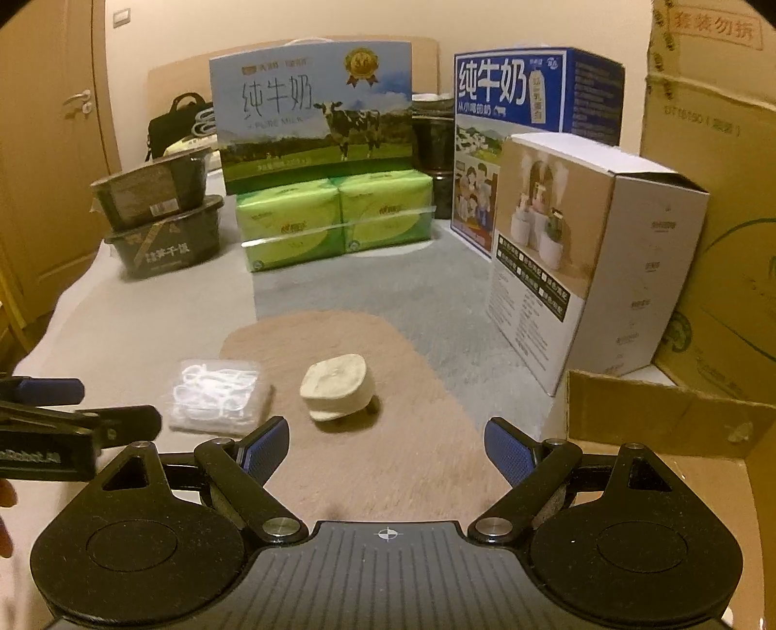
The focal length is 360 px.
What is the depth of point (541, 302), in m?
0.26
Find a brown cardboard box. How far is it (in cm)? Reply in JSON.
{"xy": [669, 421], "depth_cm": 19.1}
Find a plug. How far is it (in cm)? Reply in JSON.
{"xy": [337, 385], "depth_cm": 23.8}
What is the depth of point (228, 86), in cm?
34.3
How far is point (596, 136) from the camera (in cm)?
27.5
